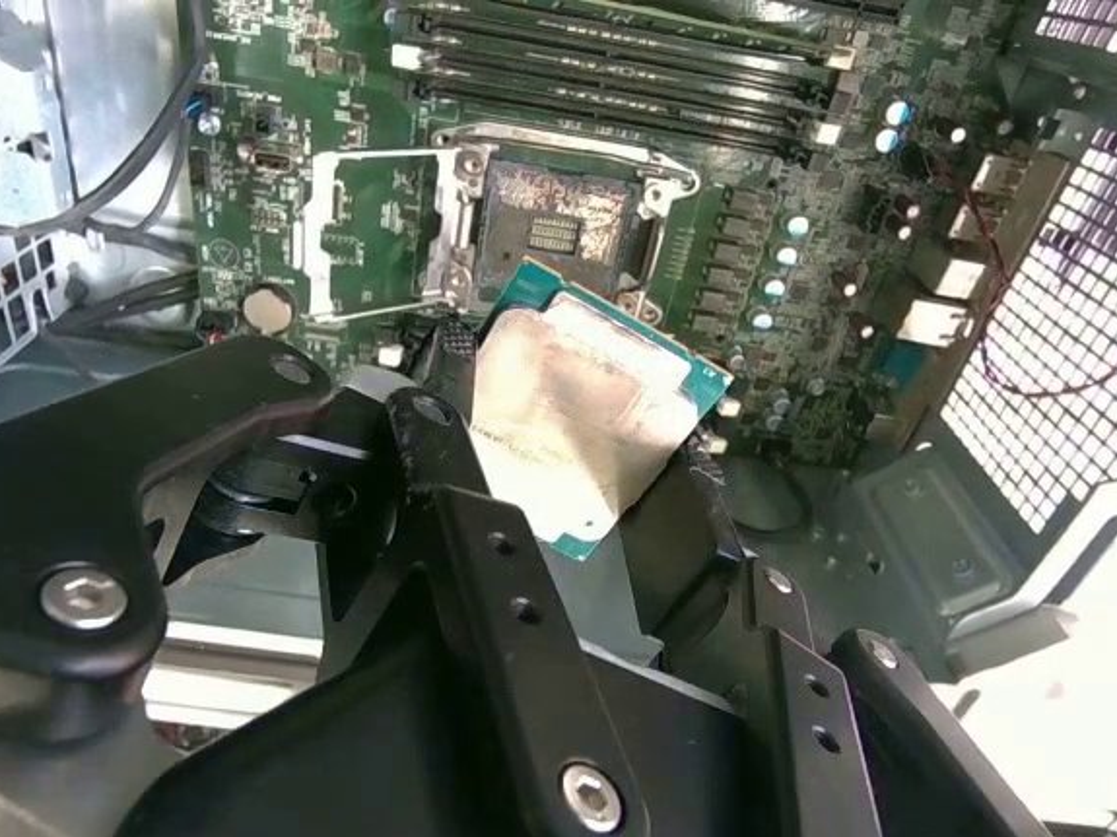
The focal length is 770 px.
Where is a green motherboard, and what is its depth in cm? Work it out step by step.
Pixel: (721, 164)
Opposite edges: (197, 232), (925, 232)
Span in the image = 925 - 197 = 728 px
True span ≈ 28.8 cm
Distance from the camera = focal length * true span / span in the image = 770 * 28.8 / 728 = 30.5 cm
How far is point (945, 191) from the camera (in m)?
0.286
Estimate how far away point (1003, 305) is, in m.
0.279
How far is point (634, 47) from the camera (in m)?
0.265
